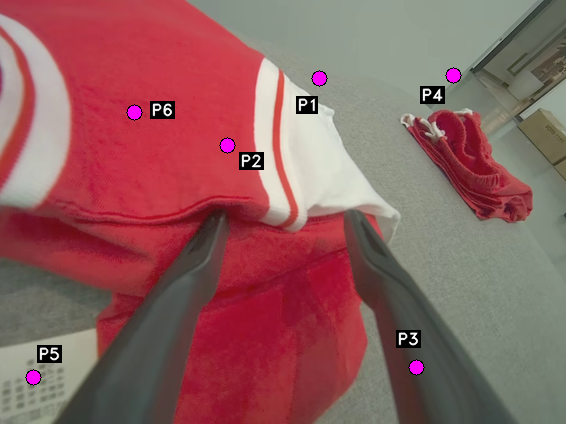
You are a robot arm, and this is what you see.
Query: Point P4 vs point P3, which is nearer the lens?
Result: point P3
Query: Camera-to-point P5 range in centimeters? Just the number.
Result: 8.2
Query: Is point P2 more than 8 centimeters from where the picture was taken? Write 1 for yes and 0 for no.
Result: 1
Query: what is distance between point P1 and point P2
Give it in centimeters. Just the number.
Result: 25.3
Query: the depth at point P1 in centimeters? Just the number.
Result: 31.5
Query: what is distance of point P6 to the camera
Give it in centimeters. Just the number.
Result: 9.0
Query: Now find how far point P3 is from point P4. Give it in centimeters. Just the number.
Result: 120.2
